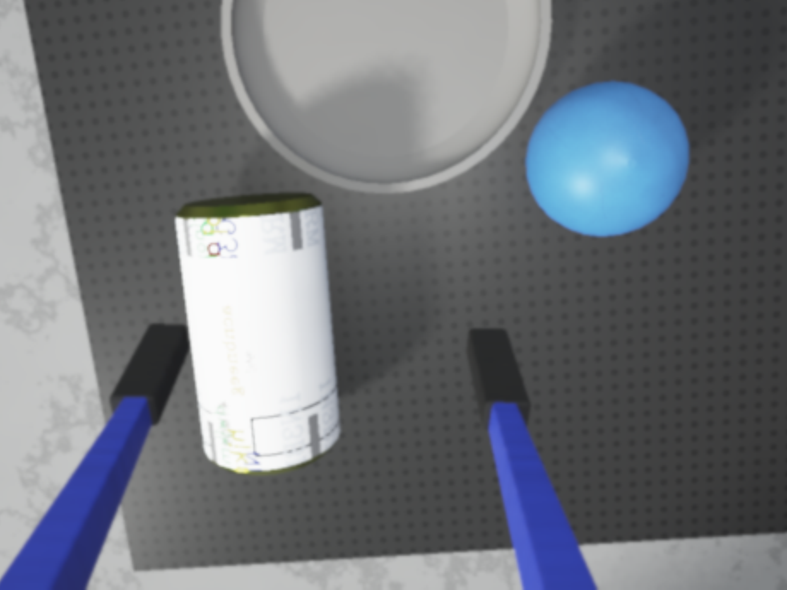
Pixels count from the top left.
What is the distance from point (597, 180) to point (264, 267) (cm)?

about 13.9 centimeters

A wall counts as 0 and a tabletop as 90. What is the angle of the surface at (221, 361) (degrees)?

about 68 deg

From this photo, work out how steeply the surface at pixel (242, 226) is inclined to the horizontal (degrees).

about 7 deg

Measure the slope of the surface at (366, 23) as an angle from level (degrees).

about 0 deg

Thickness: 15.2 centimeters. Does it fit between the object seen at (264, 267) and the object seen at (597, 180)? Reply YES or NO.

NO

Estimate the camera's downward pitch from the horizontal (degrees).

about 76 deg

